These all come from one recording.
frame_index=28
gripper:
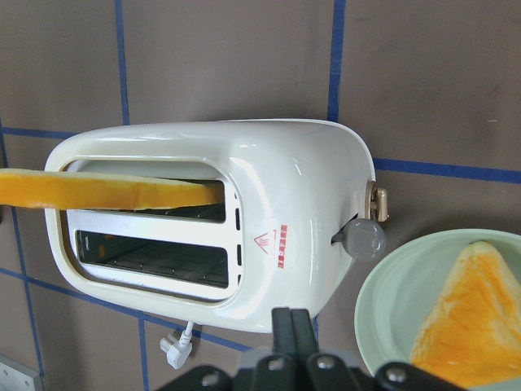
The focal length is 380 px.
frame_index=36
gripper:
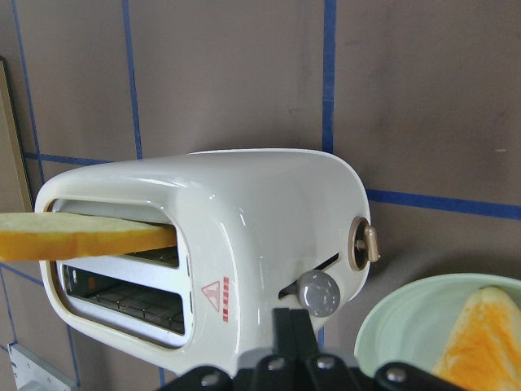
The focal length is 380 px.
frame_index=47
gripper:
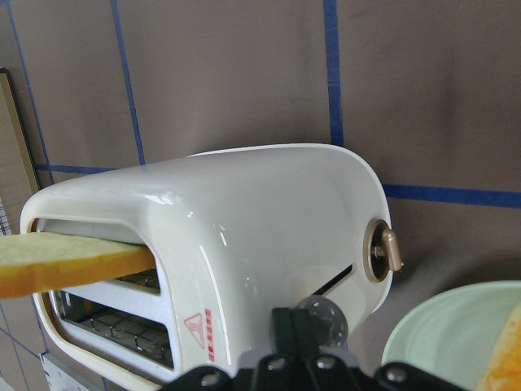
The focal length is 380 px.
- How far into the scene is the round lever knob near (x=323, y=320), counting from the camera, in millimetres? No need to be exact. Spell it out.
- One hundred fifty-two millimetres.
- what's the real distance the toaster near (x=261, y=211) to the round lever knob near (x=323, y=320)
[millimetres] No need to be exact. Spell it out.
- Fifty-four millimetres.
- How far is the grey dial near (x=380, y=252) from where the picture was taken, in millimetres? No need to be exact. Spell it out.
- Two hundred thirty-one millimetres.
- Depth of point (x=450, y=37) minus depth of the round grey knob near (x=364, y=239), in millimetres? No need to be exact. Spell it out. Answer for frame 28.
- Eighty-four millimetres.
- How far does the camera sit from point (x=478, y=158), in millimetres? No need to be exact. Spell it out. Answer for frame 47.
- Two hundred thirty-one millimetres.
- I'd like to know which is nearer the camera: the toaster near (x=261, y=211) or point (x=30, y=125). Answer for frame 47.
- The toaster near (x=261, y=211).
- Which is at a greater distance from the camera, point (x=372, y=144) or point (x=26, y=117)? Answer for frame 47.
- Point (x=26, y=117).
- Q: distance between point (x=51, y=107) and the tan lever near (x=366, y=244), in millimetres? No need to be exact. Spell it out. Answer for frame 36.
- Four hundred ninety-two millimetres.
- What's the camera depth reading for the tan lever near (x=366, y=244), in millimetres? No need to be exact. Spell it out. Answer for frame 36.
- Two hundred seventy millimetres.
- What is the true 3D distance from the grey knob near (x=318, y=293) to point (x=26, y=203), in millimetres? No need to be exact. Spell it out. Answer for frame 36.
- Six hundred three millimetres.
